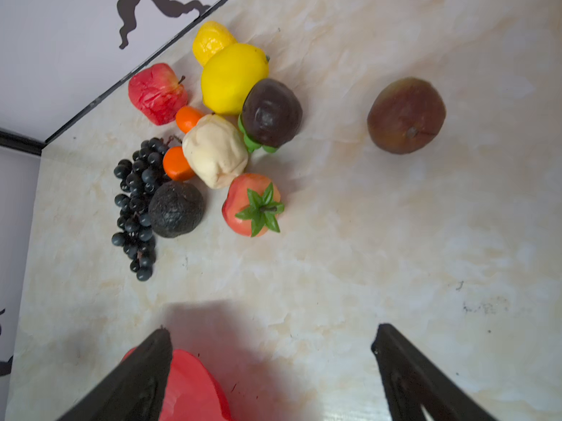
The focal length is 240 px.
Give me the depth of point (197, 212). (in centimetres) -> 28.1 cm.
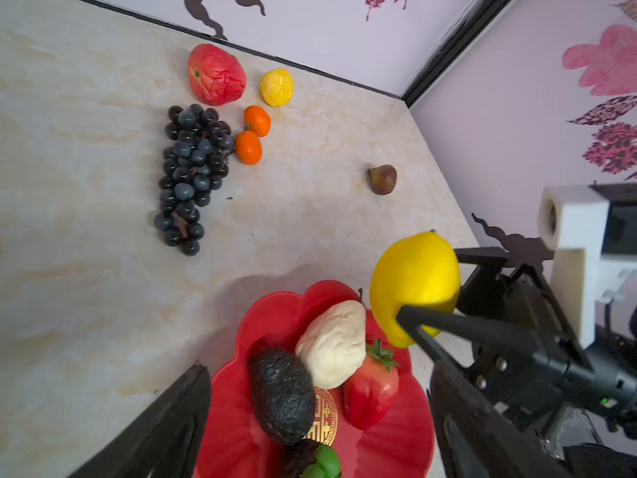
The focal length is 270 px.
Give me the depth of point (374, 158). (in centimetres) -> 55.7 cm.
